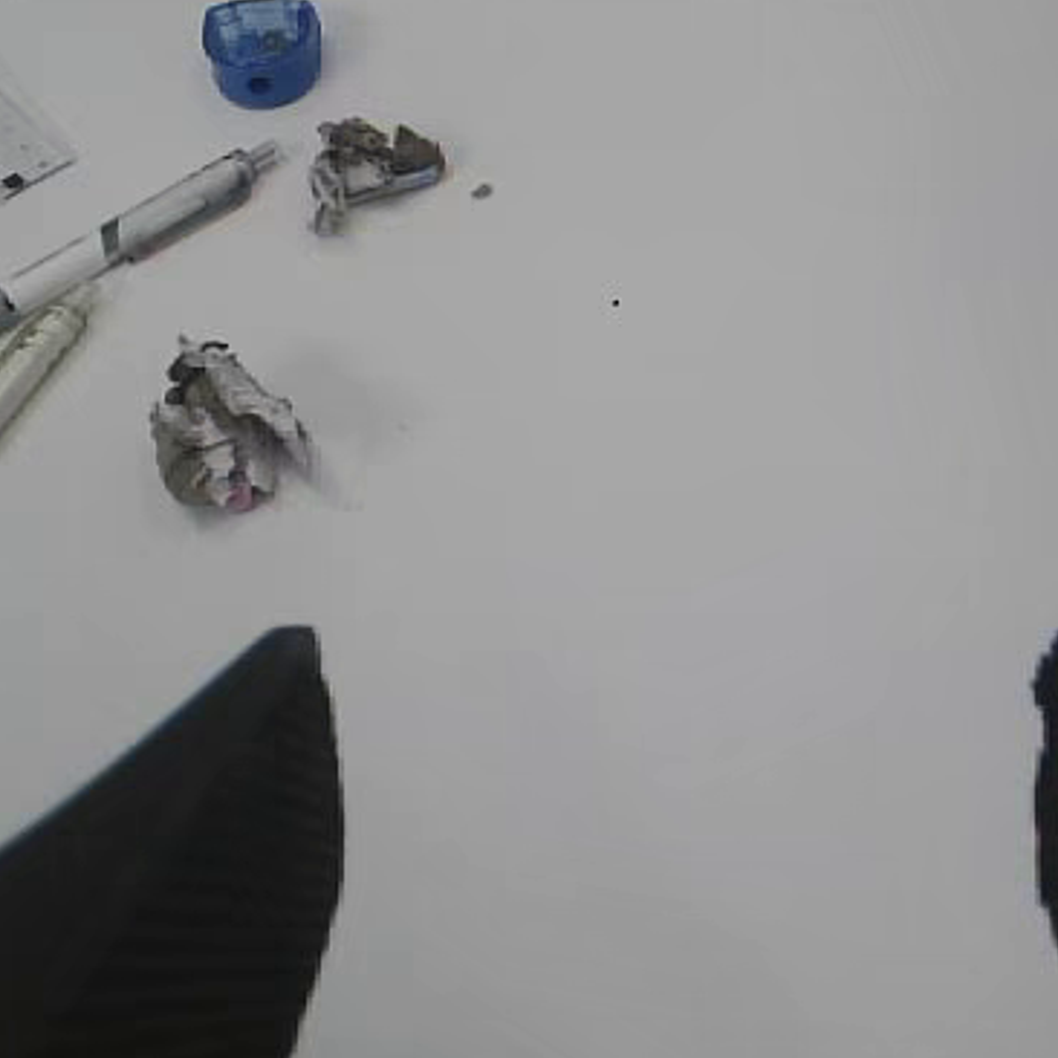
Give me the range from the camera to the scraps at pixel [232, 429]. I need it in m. 0.377 m
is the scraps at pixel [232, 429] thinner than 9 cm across Yes
